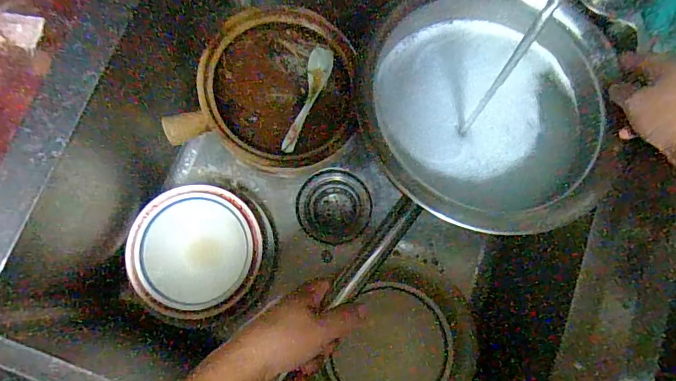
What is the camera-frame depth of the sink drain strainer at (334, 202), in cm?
64.9
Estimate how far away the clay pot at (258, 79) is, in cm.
60.7
